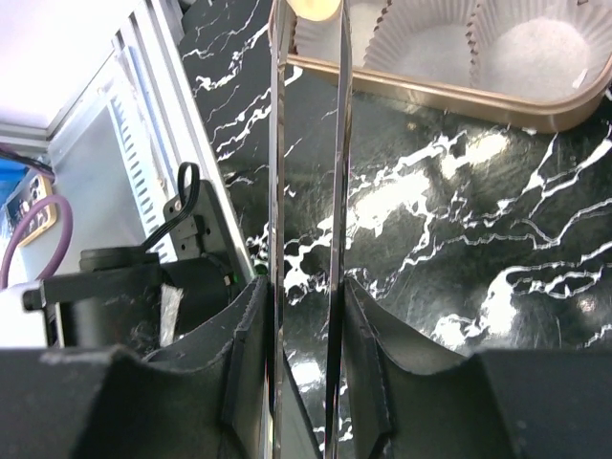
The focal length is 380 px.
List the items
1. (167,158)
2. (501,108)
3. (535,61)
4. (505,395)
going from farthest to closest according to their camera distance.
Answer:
(167,158) > (535,61) > (501,108) > (505,395)

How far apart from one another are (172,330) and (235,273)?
0.095 m

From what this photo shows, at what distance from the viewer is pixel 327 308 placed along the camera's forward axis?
292 millimetres

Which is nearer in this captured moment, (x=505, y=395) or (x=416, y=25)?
(x=505, y=395)

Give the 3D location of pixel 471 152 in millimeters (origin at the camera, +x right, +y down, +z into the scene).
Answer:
(99, -50, 228)

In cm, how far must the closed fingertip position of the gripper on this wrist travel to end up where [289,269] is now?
16.2

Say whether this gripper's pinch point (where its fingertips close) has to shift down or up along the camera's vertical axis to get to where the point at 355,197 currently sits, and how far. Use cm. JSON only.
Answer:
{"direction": "up", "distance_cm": 4.6}

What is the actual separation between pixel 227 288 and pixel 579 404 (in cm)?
30.4

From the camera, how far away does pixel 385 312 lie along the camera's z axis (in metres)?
0.100

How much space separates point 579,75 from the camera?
0.193 m

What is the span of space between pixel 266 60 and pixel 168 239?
0.203 m

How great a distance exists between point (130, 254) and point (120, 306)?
3.7 centimetres

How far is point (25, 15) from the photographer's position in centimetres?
37.9

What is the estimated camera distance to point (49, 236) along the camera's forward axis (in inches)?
21.42

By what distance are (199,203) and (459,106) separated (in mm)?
238

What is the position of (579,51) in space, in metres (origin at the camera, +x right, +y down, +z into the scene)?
(0.140, -0.095, 0.192)

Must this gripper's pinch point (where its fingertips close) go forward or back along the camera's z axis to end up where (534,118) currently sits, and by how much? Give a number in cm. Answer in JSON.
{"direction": "forward", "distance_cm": 2.6}

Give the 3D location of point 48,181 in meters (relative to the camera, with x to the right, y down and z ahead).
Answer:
(-0.369, -0.074, 0.523)

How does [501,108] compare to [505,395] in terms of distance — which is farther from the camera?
[501,108]

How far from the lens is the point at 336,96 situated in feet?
0.905

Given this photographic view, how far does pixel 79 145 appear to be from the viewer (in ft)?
1.568

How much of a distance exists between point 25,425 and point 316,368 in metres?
0.289

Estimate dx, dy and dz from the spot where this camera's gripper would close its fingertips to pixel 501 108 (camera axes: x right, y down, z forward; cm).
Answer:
(9.3, -7.9, 2.7)

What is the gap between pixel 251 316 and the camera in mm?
96

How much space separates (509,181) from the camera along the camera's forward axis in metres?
0.218

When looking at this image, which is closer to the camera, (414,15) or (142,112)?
(414,15)

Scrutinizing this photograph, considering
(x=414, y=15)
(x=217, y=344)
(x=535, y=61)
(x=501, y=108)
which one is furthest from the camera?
(x=414, y=15)
